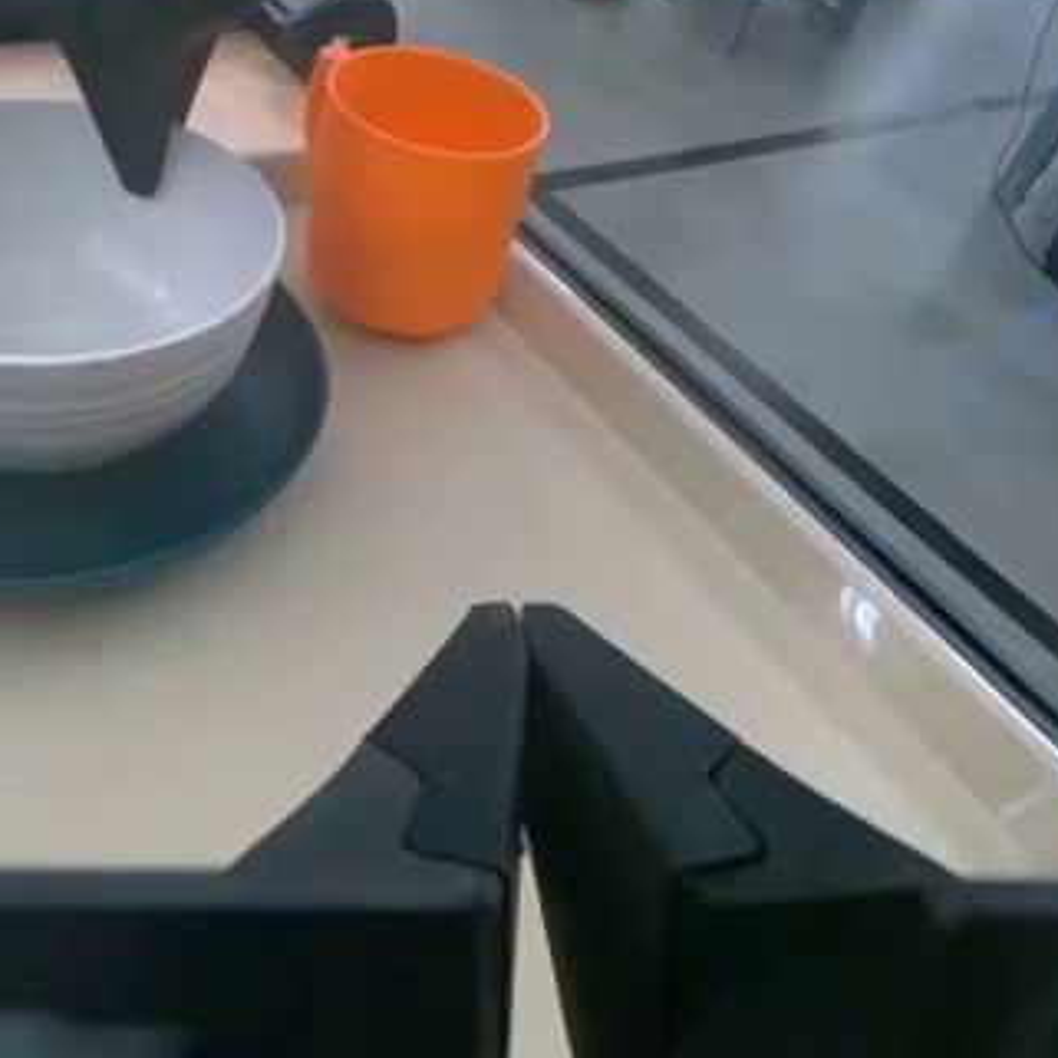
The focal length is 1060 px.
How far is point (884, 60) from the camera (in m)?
3.507
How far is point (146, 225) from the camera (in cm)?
37.6
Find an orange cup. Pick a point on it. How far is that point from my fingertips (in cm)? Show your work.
Where the fingertips would meet: pixel (519, 667), depth ≈ 10.9 cm
Orange cup: pixel (420, 182), depth ≈ 38.6 cm
Forward = object depth - fingertip depth = 38.6 - 10.9 = 27.7 cm
Right of the fingertips ≈ -0.9 cm
Down from the fingertips ≈ -12.9 cm
Total distance = √(forward² + right² + down²) = √(27.7² + (-0.9)² + (-12.9)²) = 30.6 cm
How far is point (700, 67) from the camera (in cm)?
315.2
